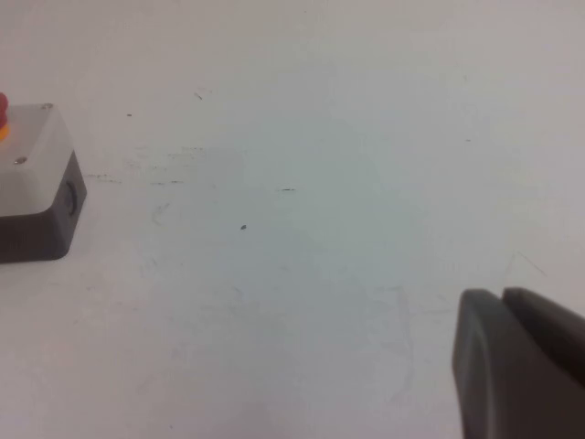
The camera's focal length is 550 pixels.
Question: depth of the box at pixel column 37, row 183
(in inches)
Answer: about 11.5 inches

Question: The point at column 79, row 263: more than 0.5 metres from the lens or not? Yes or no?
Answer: no

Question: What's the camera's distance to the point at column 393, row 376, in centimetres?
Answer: about 25.3 centimetres

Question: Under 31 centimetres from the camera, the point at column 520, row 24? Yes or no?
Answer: no

